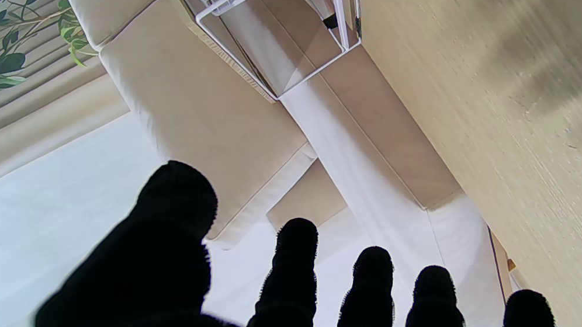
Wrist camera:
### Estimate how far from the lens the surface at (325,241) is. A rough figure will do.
51cm

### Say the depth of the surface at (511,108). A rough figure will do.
20cm

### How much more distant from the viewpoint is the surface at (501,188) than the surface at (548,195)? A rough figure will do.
6cm

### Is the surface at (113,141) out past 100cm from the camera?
No

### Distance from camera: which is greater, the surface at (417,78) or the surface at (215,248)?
The surface at (215,248)

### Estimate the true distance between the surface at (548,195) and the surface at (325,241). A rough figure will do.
35cm

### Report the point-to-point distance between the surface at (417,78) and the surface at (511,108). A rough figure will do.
12cm

